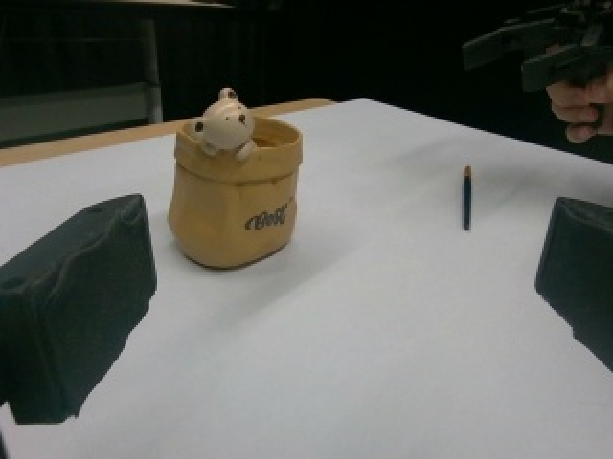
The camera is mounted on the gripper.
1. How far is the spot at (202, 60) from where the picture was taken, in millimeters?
Estimated at 2451 mm.
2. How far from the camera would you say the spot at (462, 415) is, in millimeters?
The spot at (462, 415) sits about 181 mm away.
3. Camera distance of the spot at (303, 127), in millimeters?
Maybe 560 mm.
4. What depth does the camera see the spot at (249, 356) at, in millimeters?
201 mm, roughly.
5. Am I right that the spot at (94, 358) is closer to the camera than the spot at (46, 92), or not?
yes
